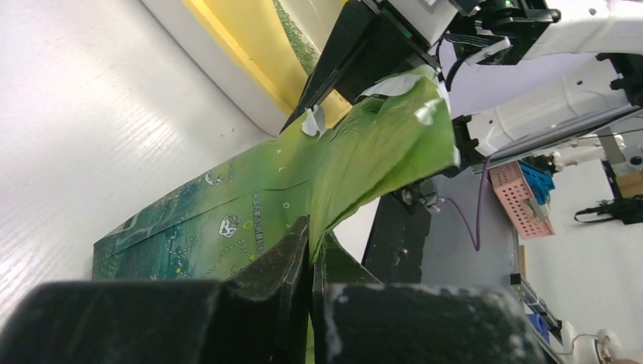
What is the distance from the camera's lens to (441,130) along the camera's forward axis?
0.094 metres

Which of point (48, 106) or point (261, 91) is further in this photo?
point (261, 91)

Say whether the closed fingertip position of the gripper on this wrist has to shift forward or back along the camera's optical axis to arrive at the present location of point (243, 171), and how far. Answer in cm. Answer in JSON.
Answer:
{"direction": "forward", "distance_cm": 4.4}

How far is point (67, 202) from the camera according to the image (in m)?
0.262

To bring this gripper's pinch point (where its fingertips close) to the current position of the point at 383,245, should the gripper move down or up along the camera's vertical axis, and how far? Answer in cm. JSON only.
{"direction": "down", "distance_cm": 7.9}

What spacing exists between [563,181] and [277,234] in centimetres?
323.2

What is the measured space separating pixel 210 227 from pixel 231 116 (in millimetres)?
250

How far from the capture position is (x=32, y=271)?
23.5cm

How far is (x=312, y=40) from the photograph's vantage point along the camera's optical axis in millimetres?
555

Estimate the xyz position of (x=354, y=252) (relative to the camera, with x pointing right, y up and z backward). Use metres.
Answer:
(0.042, -0.097, -0.480)

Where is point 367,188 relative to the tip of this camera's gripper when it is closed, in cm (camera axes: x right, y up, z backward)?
(1.7, 1.6, 5.0)

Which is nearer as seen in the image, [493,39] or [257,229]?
[257,229]

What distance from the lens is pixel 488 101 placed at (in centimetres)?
81.7

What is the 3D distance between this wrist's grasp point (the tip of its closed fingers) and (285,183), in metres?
0.033

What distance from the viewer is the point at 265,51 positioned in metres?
0.334

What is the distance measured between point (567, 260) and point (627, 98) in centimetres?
232.9

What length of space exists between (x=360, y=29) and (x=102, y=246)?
0.804 ft

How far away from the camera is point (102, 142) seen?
294 millimetres

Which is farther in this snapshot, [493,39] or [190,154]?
[190,154]

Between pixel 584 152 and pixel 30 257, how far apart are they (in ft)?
5.556

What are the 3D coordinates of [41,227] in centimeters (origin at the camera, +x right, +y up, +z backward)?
(-21.6, -3.1, -24.6)

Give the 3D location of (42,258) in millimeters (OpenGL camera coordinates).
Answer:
(-210, -54, -242)

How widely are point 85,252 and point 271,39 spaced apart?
0.825ft

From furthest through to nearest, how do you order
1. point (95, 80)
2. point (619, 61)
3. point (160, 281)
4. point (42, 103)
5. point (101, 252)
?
point (619, 61), point (95, 80), point (42, 103), point (101, 252), point (160, 281)

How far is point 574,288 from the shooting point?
2109 mm

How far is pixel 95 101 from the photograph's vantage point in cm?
30.0

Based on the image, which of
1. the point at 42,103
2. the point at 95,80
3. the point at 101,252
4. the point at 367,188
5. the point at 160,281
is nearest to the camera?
the point at 160,281
